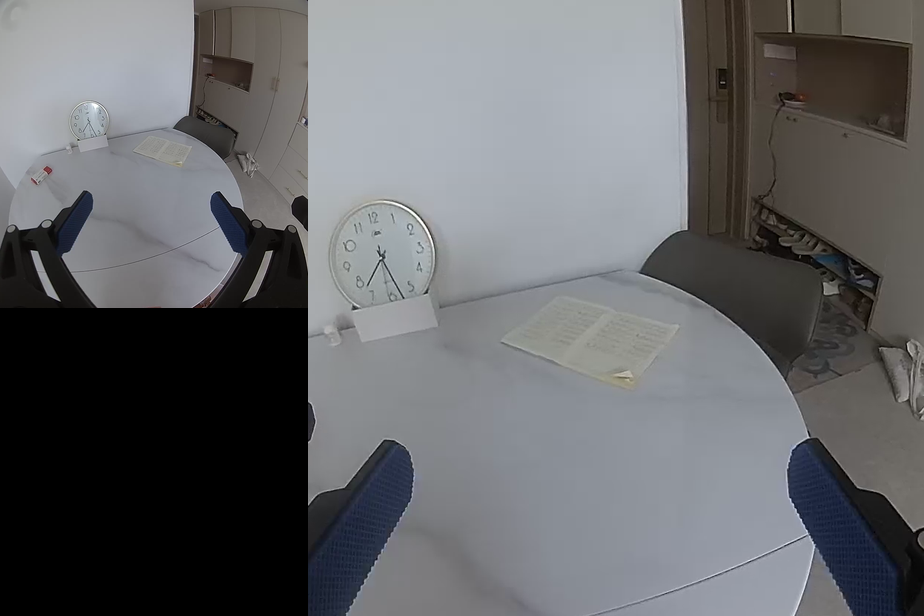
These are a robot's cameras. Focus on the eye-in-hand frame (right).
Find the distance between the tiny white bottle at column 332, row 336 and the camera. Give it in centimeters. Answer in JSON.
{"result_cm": 91.1}
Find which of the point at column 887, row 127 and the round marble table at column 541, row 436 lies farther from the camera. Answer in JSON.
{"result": "point at column 887, row 127"}
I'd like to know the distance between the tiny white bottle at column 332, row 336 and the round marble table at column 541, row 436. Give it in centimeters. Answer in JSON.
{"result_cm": 59.8}
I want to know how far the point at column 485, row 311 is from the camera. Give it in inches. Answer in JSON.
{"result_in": 40.0}
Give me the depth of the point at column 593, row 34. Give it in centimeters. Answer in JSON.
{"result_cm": 86.0}
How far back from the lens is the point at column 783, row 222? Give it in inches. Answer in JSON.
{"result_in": 105.6}
